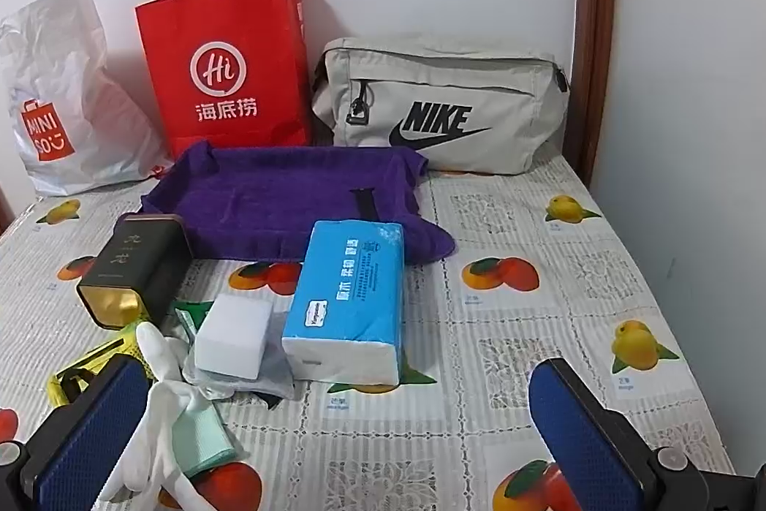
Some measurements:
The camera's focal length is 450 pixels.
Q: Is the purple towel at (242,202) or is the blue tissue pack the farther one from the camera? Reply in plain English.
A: Of the purple towel at (242,202) and the blue tissue pack, the one sitting further away is the purple towel.
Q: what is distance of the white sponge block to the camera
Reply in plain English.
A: From the viewpoint of this photo, the white sponge block is 32.5 centimetres away.
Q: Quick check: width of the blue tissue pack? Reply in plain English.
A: The estimated width of the blue tissue pack is 8.8 centimetres.
